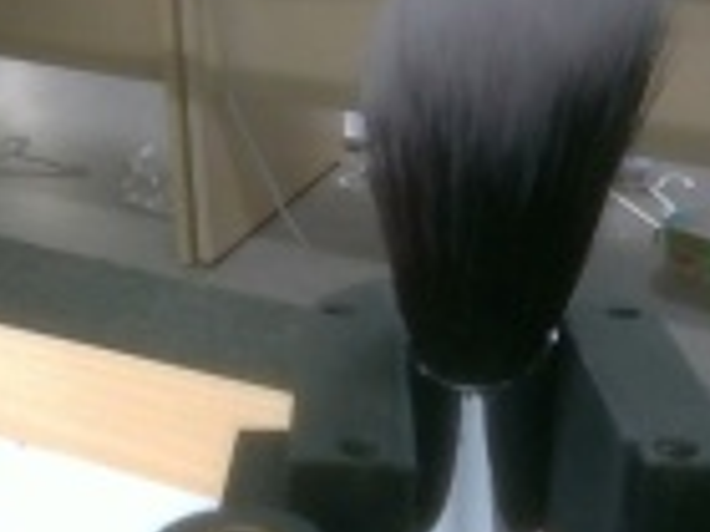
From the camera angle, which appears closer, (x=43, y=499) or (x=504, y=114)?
(x=504, y=114)

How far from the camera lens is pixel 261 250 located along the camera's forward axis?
199.5 centimetres

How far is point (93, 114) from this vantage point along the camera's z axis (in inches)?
100.78

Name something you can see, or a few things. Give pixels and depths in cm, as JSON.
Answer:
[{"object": "makeup brush", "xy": [489, 195], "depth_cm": 6.3}]

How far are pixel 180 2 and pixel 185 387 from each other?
4.230 feet

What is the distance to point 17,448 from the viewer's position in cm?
41.6

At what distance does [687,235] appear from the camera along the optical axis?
1880 mm

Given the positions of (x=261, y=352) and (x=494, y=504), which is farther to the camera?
(x=261, y=352)

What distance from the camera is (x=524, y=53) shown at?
5.9 centimetres

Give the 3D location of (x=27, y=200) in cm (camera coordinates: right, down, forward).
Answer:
(-64.0, -12.8, 217.6)

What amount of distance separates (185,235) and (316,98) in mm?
355

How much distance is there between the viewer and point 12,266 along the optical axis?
194.8cm

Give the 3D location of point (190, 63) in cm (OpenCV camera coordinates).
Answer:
(-25.4, -31.3, 172.0)

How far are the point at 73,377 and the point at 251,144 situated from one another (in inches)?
55.08

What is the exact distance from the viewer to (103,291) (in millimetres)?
1864

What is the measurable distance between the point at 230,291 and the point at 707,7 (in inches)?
34.84

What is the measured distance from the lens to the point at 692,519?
6.8 cm
